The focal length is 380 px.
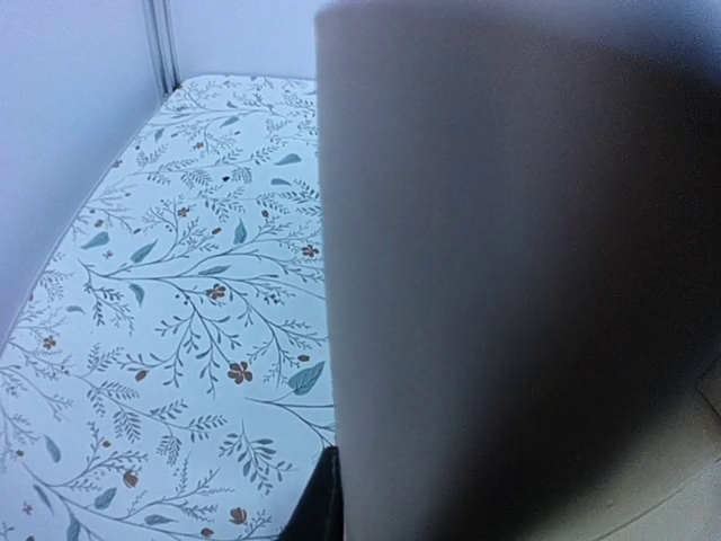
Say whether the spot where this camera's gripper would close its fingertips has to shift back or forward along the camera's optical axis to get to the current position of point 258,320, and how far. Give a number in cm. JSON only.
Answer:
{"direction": "forward", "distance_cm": 20.3}

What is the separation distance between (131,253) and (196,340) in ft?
0.396

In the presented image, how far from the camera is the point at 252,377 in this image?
10.52 inches

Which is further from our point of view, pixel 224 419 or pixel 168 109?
pixel 168 109

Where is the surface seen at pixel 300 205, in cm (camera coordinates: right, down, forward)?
(-5.7, -5.9, 37.6)

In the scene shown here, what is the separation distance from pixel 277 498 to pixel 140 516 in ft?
0.324

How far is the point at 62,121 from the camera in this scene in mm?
333

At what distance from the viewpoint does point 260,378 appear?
0.268 meters

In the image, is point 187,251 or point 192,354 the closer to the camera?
point 192,354

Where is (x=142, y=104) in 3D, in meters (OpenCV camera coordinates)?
(-0.325, -0.243, 0.485)

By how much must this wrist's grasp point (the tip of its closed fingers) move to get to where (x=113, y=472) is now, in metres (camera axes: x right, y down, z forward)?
(-0.173, 0.094, 0.114)

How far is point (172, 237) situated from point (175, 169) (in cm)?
10.5

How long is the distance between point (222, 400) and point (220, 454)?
0.040 meters

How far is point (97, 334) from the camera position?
0.268m

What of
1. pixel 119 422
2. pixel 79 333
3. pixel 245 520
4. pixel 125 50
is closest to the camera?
pixel 245 520

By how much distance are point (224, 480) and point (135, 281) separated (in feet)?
0.620

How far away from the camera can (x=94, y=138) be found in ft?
1.295

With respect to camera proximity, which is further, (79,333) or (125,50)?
(125,50)

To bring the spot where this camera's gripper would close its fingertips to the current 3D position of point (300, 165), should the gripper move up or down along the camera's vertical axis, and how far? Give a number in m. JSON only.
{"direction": "up", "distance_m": 0.163}

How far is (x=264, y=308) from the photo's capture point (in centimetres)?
30.3

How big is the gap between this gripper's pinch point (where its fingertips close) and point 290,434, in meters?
0.172

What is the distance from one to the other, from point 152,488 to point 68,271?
223 millimetres

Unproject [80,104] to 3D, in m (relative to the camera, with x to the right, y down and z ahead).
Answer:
(-0.338, -0.196, 0.358)

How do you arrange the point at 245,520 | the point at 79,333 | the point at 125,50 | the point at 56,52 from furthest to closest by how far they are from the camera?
the point at 125,50
the point at 56,52
the point at 79,333
the point at 245,520

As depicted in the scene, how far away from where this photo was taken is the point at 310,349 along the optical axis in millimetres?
286

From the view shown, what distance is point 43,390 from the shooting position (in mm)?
230

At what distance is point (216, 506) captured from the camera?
0.207 metres
